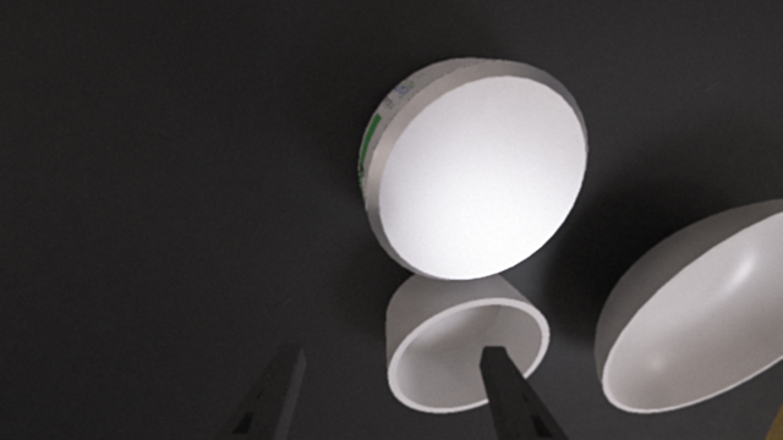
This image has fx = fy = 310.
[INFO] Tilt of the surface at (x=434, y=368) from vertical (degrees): 9 deg
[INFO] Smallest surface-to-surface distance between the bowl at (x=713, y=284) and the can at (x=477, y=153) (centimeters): 6.7 centimetres
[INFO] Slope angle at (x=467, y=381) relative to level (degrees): 82 deg
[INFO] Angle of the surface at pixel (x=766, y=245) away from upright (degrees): 54 deg
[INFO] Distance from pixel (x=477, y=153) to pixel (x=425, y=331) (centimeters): 12.5 centimetres
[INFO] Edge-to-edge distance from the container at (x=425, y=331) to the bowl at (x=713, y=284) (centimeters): 3.6 centimetres
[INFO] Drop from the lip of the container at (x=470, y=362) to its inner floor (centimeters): 3.3 centimetres
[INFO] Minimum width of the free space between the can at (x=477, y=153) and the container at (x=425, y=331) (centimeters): 0.9 centimetres
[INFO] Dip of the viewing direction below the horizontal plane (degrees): 59 deg
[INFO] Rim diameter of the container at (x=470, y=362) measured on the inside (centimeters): 7.7 centimetres
